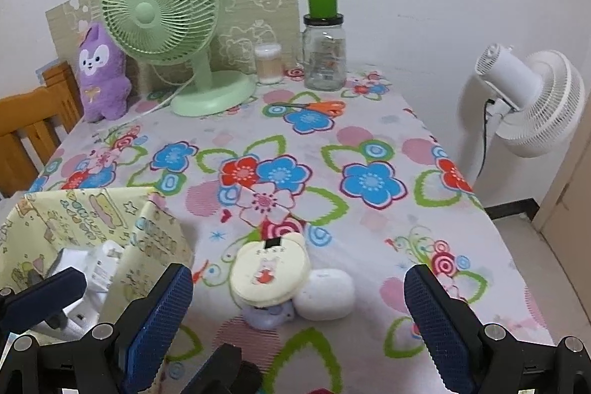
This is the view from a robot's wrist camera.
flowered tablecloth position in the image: (375, 368)
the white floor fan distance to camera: 20.5 in
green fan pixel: (160, 13)
